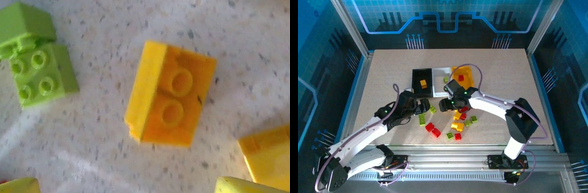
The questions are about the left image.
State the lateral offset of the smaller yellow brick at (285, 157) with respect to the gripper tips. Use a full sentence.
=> The arm's lateral step to align the jaws with the smaller yellow brick at (285, 157) is 6.8 centimetres to the right.
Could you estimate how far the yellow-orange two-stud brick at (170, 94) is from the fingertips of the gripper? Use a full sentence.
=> The straight-line distance between the gripper tips and the yellow-orange two-stud brick at (170, 94) is 5.6 centimetres.
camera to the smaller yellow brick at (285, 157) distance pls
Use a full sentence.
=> The camera's distance to the smaller yellow brick at (285, 157) comes out to 11.4 centimetres.
